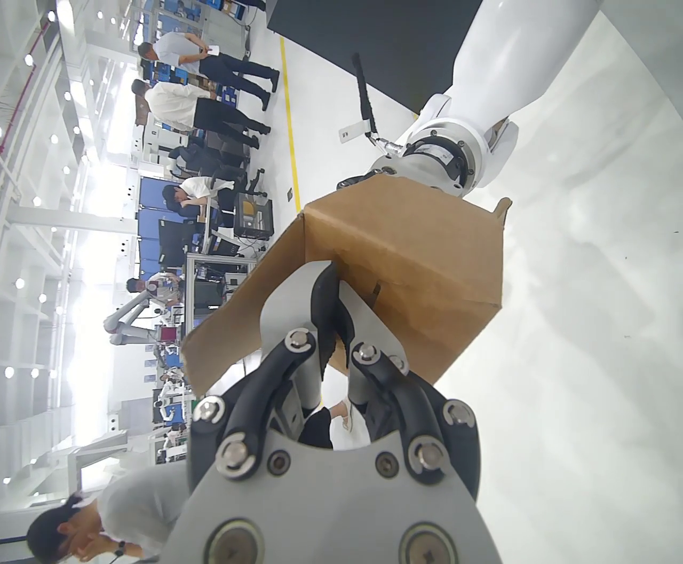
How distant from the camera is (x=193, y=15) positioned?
4.161m

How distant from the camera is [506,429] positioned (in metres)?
0.393

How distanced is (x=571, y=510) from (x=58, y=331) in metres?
7.811

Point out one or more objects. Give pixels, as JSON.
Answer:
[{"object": "carton", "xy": [416, 256]}]

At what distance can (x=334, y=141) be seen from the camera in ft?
6.594

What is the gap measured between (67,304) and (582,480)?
25.929ft

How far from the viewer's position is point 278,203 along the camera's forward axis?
116.53 inches

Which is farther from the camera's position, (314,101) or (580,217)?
(314,101)

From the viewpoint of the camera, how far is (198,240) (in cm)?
308.4

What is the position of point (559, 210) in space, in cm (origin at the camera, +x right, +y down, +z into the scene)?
(32.0, -10.5, 34.3)

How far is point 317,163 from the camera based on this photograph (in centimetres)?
222.8

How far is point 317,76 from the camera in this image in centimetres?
229.7

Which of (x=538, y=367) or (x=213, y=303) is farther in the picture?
(x=213, y=303)

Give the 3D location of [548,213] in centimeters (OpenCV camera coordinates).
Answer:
(31.2, -10.3, 35.4)

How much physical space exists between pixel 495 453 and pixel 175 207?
377.6cm

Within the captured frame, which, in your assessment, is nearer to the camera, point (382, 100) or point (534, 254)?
point (534, 254)

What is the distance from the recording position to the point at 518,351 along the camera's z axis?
1.260ft

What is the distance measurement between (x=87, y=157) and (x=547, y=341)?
28.824ft
